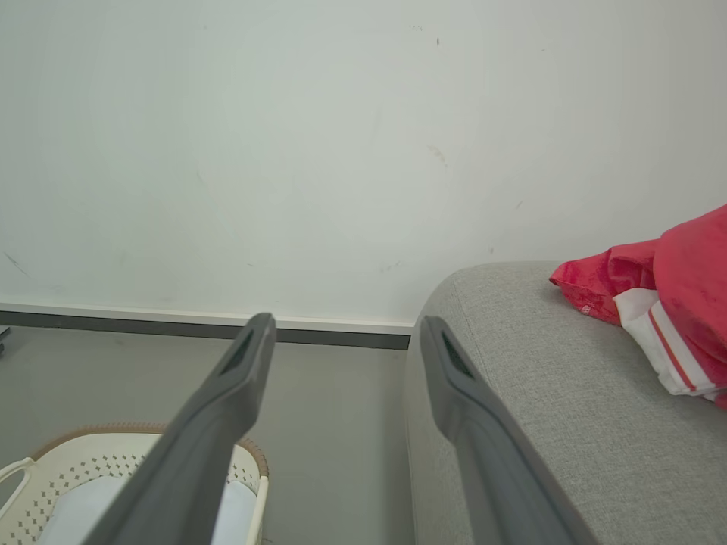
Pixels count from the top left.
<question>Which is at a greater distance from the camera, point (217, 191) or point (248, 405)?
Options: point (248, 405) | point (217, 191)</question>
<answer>point (217, 191)</answer>
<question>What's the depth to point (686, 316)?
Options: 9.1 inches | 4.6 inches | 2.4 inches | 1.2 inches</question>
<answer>9.1 inches</answer>
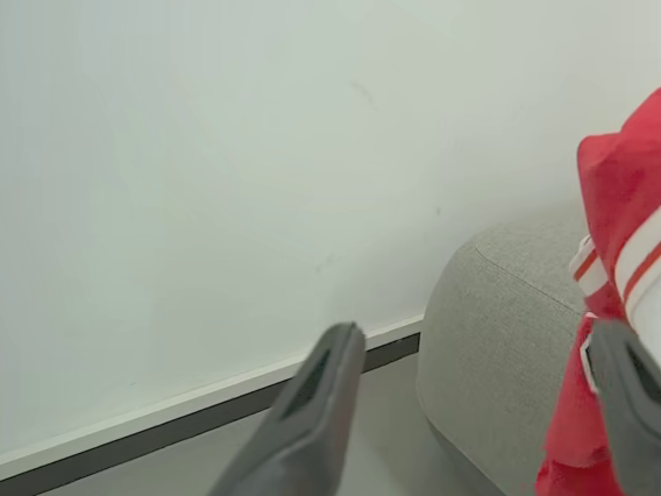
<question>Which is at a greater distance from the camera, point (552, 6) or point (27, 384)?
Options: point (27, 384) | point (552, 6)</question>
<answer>point (552, 6)</answer>
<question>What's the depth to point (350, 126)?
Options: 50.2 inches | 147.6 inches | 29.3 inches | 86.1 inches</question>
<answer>29.3 inches</answer>
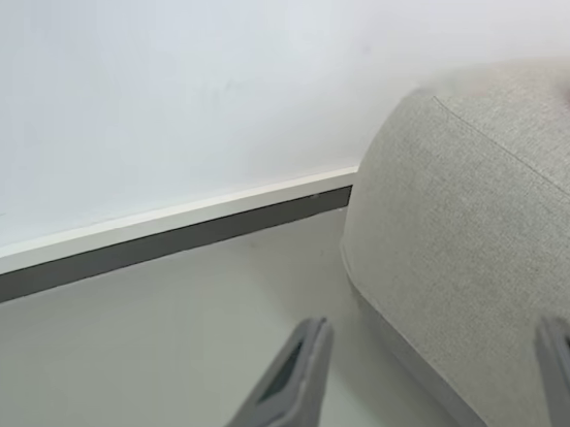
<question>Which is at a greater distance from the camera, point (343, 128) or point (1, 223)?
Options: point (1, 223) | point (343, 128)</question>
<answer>point (343, 128)</answer>
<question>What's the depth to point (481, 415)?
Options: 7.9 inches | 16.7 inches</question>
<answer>16.7 inches</answer>
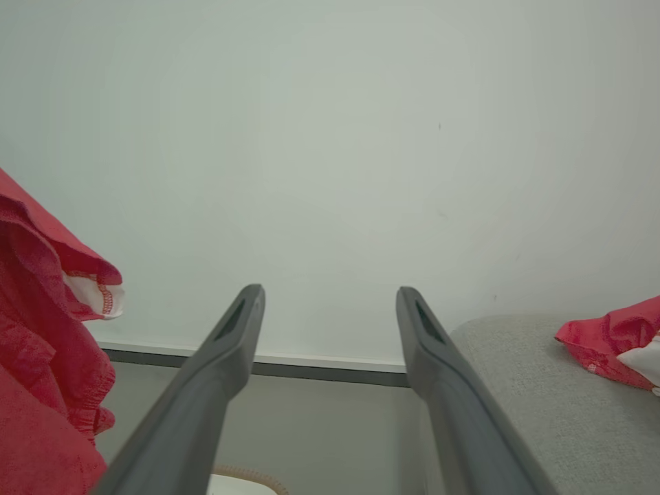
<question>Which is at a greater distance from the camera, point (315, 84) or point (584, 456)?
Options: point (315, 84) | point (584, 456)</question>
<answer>point (315, 84)</answer>
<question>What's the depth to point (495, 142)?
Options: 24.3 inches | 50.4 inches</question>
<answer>24.3 inches</answer>
